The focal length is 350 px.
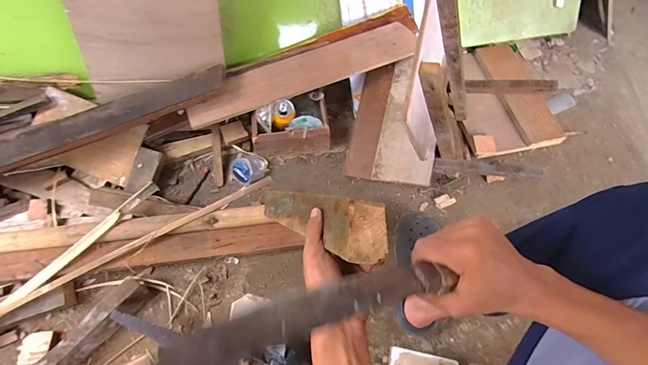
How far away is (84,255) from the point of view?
77.9 cm

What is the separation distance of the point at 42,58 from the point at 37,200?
37.8 centimetres

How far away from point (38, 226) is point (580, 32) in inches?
65.93

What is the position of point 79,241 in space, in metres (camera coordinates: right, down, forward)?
(-0.543, 0.132, 0.771)

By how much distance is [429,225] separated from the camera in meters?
0.82

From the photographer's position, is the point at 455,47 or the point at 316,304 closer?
the point at 316,304

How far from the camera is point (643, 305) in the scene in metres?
0.37

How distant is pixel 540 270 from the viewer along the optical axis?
12.92 inches

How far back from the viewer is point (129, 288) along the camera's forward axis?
2.460 feet

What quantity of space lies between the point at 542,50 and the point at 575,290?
1097 millimetres

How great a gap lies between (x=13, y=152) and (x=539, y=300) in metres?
1.01

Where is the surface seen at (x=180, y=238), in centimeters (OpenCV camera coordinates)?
(-33.2, 12.8, 80.4)

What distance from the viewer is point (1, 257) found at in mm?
754

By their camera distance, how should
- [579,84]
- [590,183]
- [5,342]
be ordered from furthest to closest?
1. [579,84]
2. [590,183]
3. [5,342]

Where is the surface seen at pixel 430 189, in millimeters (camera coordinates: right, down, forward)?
(289, 18, 940)

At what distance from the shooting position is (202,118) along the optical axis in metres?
0.88

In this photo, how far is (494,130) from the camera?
3.332 feet

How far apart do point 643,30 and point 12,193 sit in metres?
1.97

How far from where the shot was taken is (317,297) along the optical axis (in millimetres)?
261

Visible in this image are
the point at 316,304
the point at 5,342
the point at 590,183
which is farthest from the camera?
the point at 590,183

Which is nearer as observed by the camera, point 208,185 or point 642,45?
point 208,185

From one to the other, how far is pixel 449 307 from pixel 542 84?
0.69 metres

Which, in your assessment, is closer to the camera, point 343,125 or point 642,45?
point 343,125
